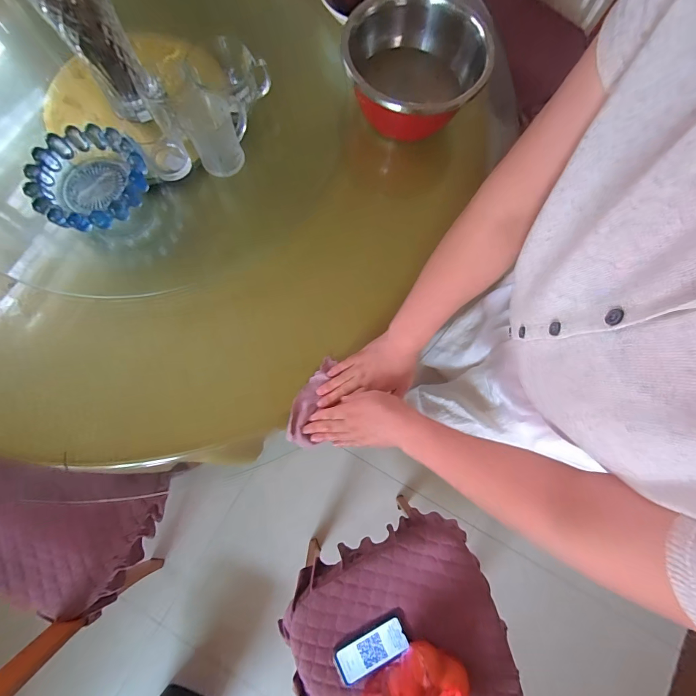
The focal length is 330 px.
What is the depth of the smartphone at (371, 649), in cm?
73.3
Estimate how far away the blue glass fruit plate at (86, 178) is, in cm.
55.2
